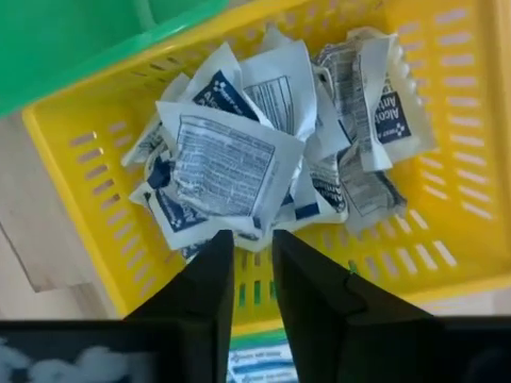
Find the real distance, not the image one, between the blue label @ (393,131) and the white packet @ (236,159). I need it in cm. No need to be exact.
~7 centimeters
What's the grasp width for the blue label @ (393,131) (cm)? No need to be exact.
About 1 centimeter.
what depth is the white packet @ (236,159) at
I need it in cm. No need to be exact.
Close to 12 centimeters.
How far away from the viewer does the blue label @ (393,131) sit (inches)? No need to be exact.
Approximately 5 inches.
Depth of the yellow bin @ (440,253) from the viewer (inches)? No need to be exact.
The yellow bin @ (440,253) sits about 5 inches away.
